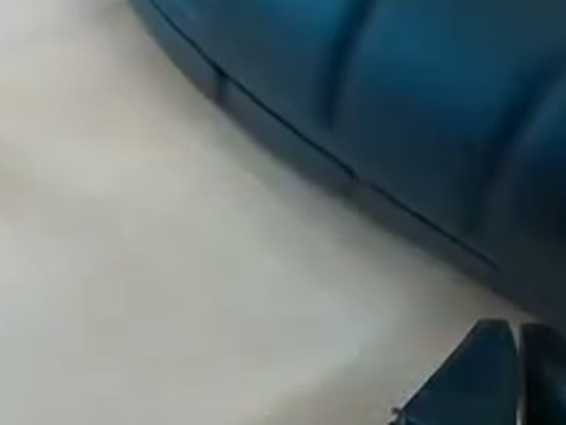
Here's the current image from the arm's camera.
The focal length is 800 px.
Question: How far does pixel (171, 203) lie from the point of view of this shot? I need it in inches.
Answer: Approximately 5.5 in

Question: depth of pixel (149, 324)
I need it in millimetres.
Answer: Approximately 133 mm

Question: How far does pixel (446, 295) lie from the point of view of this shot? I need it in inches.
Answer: Approximately 5.5 in

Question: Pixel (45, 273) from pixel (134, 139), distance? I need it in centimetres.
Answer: Approximately 2.6 cm

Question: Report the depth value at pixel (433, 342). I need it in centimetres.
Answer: Approximately 13.7 cm

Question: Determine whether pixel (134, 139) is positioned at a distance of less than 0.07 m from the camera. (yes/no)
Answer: No

